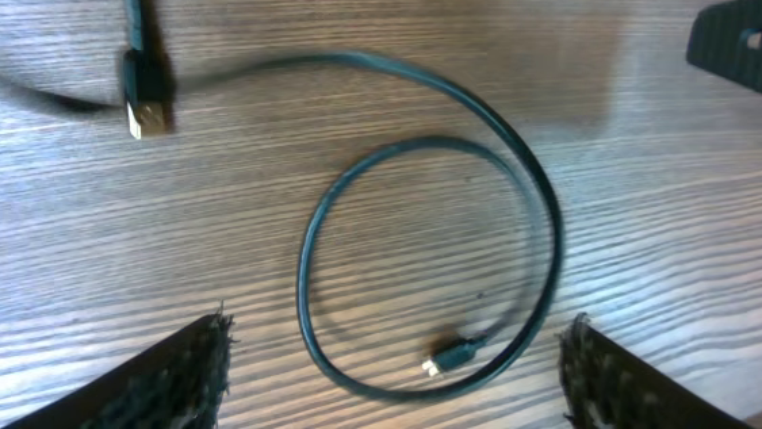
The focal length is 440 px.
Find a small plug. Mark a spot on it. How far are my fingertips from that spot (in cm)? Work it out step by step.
Where the fingertips would meet: pixel (397, 341), depth ≈ 9.5 cm
Small plug: pixel (452, 353), depth ≈ 23.9 cm
Ahead = object depth - fingertip depth = 23.9 - 9.5 = 14.4 cm
Right of the fingertips ≈ 2.9 cm
Down from the fingertips ≈ 5.8 cm
Total distance = √(ahead² + right² + down²) = √(14.4² + 2.9² + 5.8²) = 15.8 cm
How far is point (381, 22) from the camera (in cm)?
19.1
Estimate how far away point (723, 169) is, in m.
0.273
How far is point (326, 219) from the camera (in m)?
0.203
